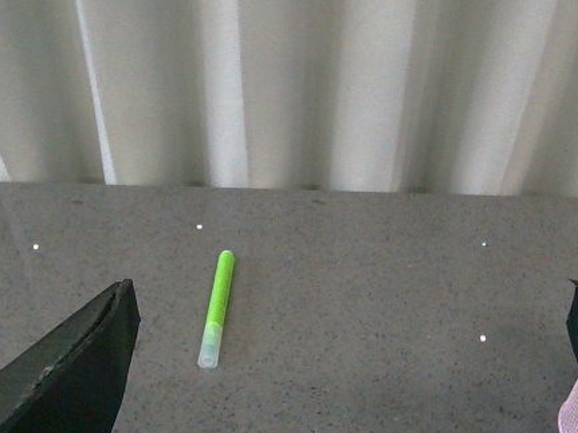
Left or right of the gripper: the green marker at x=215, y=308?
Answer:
Left, as far as I can tell.
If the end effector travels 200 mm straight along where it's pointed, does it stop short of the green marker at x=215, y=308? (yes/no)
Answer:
yes
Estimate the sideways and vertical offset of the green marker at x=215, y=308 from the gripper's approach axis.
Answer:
Move the gripper 82 mm left and 260 mm down.
